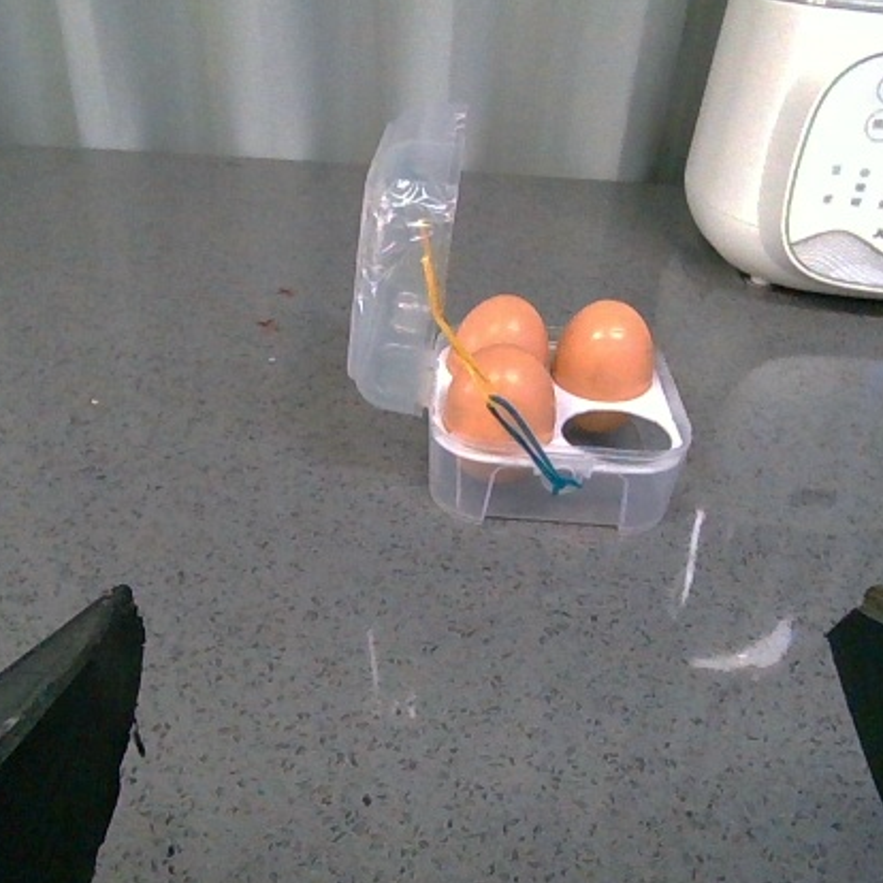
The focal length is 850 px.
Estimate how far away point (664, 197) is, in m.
0.719
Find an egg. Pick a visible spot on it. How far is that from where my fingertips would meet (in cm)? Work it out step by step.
Where the fingertips would meet: at (486, 619), depth: about 10.2 cm
Egg: at (506, 318), depth: about 34.5 cm
Ahead = object depth - fingertip depth = 34.5 - 10.2 = 24.3 cm
Right of the fingertips: about 2.9 cm
Down from the fingertips: about -7.0 cm
Straight-line distance = sqrt(ahead^2 + right^2 + down^2) = sqrt(24.3^2 + 2.9^2 + (-7.0)^2) = 25.5 cm
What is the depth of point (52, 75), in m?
0.740
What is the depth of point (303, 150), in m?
0.758
